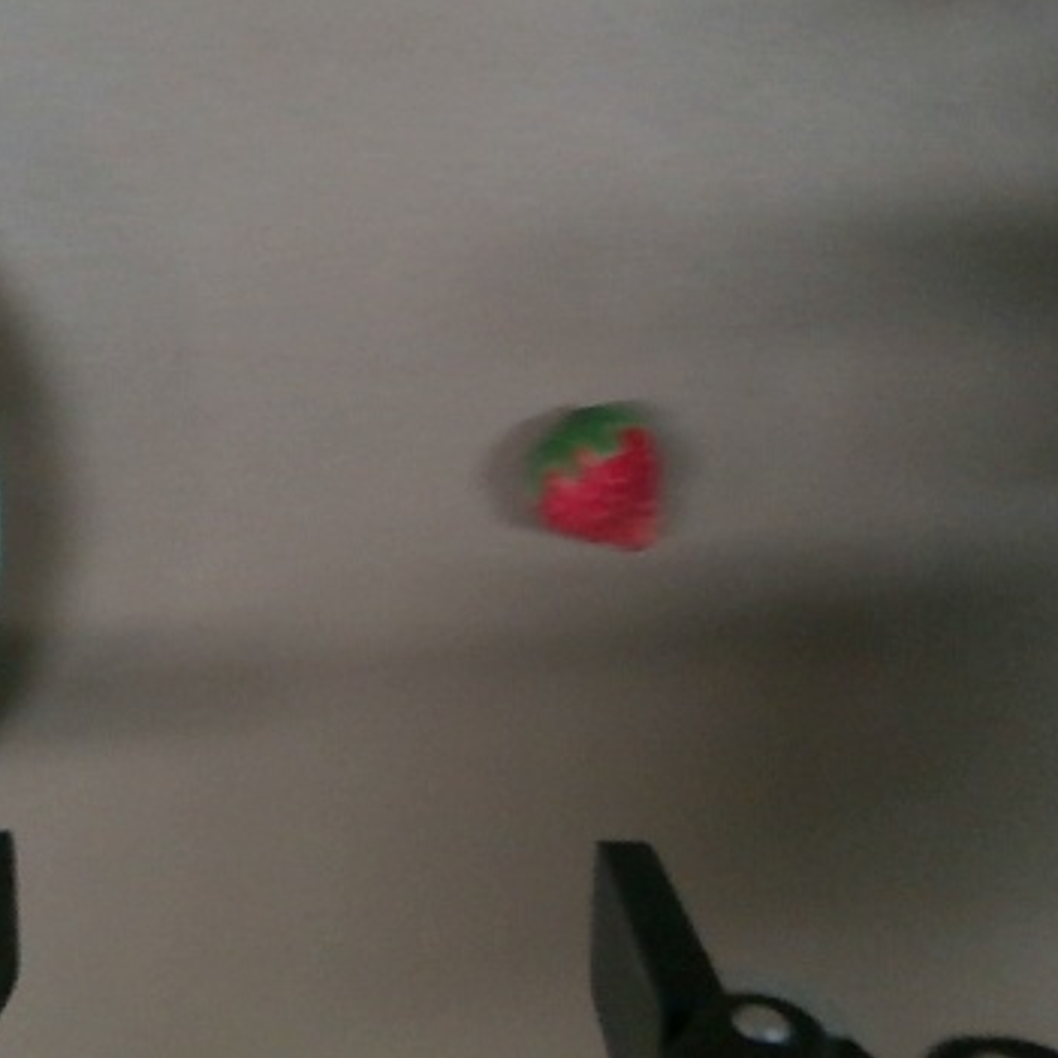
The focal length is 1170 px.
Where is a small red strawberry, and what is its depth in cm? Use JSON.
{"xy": [598, 465], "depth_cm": 27.3}
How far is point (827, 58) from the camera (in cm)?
27.3
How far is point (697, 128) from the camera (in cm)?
27.6
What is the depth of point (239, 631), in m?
0.302
